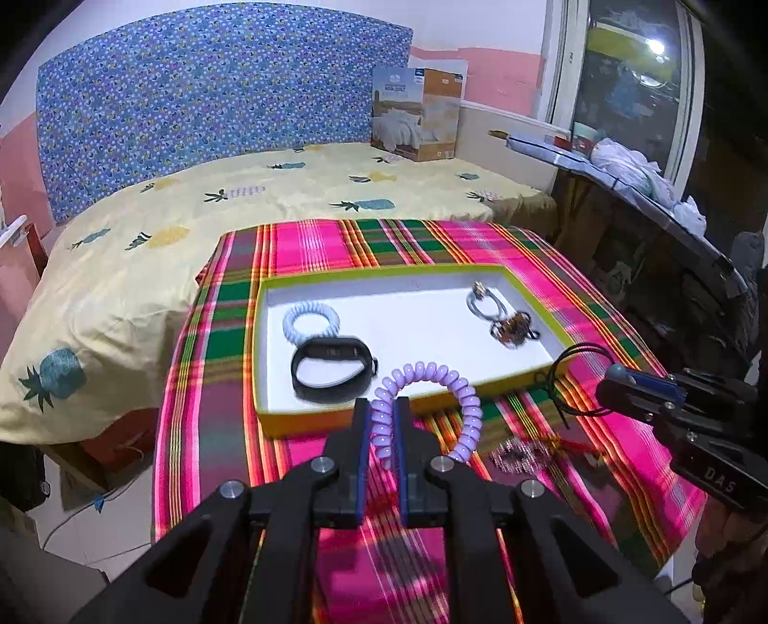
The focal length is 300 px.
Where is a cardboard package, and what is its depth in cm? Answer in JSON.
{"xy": [414, 122], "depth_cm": 118.3}
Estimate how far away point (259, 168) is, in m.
1.004
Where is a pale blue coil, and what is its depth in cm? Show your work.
Pixel: (302, 308)
Endpoints: (282, 328), (337, 314)
Size in pixels = √((337 - 282)² + (328 - 314)²) = 57 px
Physical size ≈ 5.3 cm
Distance from the camera = focal length × physical size / size in pixels = 300 × 5.3 / 57 = 27.9 cm
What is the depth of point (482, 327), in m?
0.293
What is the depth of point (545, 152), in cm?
53.4
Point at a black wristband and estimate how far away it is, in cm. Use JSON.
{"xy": [342, 347], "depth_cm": 23.6}
